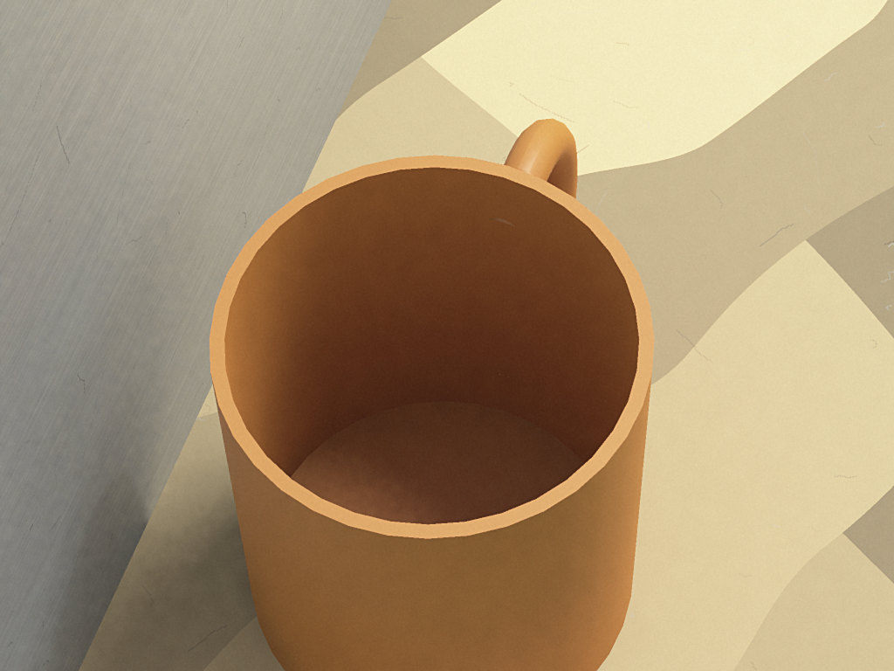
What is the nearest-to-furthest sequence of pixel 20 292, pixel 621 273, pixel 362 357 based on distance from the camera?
pixel 20 292 < pixel 621 273 < pixel 362 357

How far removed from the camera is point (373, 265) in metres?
0.586

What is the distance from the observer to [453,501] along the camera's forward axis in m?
0.628

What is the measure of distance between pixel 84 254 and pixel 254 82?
3.62 inches

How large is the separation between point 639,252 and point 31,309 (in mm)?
199

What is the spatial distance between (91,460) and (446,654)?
0.285 feet

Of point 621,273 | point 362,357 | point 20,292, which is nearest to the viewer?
point 20,292

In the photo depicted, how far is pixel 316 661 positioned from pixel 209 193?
107mm

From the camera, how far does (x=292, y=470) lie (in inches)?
24.85

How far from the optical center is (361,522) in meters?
0.516

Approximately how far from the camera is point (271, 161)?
0.643 metres

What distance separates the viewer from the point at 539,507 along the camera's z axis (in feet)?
1.697

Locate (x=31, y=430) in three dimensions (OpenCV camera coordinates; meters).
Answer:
(-0.082, 0.019, 0.534)

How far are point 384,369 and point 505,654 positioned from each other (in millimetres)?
88

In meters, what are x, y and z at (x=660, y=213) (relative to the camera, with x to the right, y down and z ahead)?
(0.053, -0.030, 0.673)

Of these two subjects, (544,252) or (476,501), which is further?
(476,501)

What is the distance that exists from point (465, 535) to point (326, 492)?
0.120 metres

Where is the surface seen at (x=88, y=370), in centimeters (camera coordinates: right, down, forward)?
(-7.4, 0.7, 55.7)

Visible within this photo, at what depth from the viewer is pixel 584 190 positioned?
0.677 metres

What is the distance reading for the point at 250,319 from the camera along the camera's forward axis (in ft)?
1.839

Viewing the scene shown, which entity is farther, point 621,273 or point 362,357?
point 362,357

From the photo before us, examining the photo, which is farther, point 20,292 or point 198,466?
point 198,466

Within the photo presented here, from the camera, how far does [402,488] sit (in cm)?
63.0
